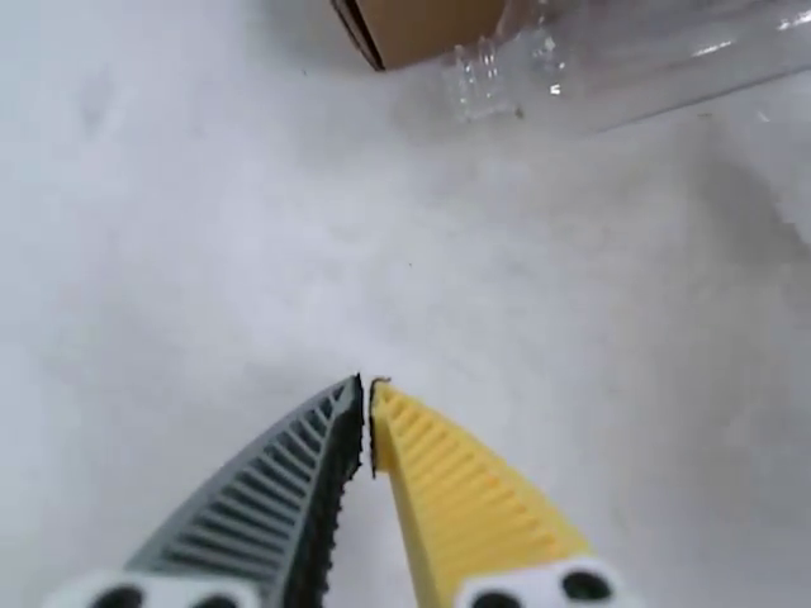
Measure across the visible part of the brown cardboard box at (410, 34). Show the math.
True span ≈ 4.1 cm
Endpoints: (350, 34), (491, 34)
Apparent span = 491 − 350 = 141 px
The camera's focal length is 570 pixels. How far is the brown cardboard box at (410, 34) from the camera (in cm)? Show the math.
Depth = focal length × true span ÷ apparent span = 570 × 4.1 ÷ 141 = 16.6 cm
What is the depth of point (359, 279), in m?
0.169
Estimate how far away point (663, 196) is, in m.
0.154
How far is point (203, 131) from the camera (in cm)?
19.2
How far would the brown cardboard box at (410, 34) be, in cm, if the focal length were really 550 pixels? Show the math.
Depth = focal length × true span ÷ apparent span = 550 × 4.1 ÷ 141 = 16.0 cm
